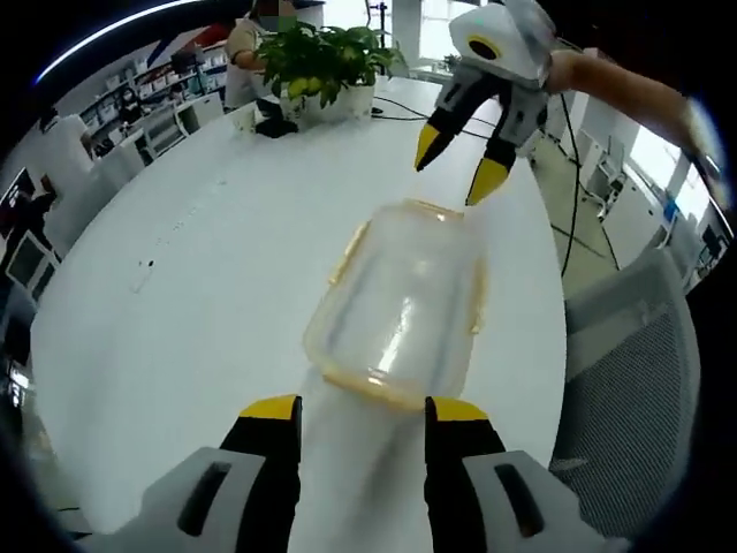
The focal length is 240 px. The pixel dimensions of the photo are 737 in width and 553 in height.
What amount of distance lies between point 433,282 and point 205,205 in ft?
1.29

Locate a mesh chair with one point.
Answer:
[628, 392]

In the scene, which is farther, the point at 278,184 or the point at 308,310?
the point at 278,184

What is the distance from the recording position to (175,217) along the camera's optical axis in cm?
33.6

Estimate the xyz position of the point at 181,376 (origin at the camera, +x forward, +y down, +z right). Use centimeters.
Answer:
(19.0, 9.7, -19.4)

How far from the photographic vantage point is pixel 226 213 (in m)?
0.33

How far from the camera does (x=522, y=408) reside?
0.18 metres

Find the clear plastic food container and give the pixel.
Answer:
(402, 302)

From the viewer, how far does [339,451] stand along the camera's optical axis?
0.17 m

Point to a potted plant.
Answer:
(319, 67)

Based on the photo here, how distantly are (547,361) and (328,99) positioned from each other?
0.67 m

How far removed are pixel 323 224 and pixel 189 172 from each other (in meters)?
0.45

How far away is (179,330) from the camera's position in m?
0.22

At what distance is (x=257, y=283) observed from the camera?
25.8 cm

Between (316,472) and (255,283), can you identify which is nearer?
(316,472)

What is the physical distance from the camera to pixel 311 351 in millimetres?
217

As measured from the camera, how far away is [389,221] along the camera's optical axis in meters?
0.32

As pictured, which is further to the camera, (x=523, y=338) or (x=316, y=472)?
(x=523, y=338)

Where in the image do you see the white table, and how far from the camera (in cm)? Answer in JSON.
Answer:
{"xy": [173, 300], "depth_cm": 24.1}

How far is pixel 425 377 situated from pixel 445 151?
47.6 centimetres

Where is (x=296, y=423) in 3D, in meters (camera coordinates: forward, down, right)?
(0.083, 0.055, -0.027)
